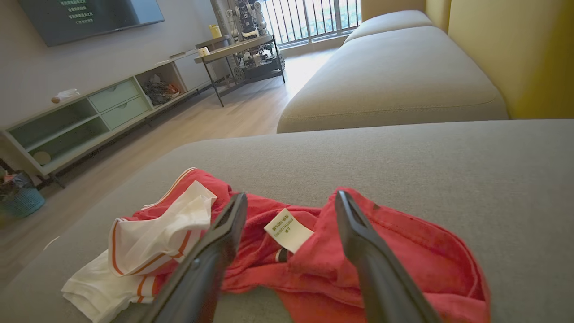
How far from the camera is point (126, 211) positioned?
372 mm

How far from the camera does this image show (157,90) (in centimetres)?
240.2

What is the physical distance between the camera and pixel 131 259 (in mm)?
231

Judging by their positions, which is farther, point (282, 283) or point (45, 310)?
point (45, 310)

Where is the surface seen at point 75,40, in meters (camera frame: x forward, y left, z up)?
(1.786, 1.806, 1.190)

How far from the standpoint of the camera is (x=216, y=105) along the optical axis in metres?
2.347

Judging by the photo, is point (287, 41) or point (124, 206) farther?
point (287, 41)

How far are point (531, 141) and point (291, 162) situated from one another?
306 millimetres

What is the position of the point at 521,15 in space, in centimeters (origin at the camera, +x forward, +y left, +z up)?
(43.2, -49.8, 34.9)

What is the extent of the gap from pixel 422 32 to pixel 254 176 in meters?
1.224

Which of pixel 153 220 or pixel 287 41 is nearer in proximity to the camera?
pixel 153 220

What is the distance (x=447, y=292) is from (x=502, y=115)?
52.5cm

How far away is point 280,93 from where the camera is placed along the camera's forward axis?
6.865 ft

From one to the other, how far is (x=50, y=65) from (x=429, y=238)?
273.2cm

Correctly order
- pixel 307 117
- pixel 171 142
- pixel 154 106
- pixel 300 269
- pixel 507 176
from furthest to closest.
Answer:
pixel 154 106 → pixel 171 142 → pixel 307 117 → pixel 507 176 → pixel 300 269

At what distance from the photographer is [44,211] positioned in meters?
1.386

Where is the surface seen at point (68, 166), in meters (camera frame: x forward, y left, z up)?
(1.883, 1.919, 0.121)

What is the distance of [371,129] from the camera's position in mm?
384

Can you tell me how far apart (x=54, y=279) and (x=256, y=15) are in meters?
3.124

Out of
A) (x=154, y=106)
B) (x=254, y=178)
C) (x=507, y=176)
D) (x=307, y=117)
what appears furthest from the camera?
(x=154, y=106)

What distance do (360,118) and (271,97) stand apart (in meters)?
1.665

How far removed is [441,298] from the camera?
13.0 cm

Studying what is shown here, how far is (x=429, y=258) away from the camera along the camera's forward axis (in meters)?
0.159
